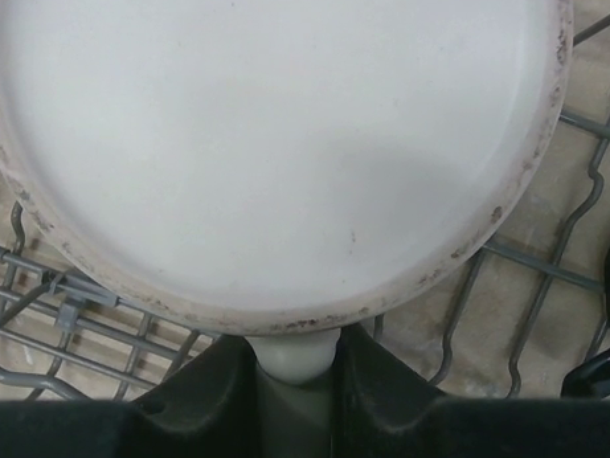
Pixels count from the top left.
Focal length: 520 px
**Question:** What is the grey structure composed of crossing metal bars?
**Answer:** A wire rack

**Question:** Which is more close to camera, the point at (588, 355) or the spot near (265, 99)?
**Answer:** The spot near (265, 99)

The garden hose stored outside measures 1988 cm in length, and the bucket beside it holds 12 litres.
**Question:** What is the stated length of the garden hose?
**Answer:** The garden hose is stated to be 1988 cm long.

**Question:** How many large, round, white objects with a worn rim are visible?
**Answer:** Only one

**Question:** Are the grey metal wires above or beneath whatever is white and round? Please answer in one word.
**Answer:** Beneath

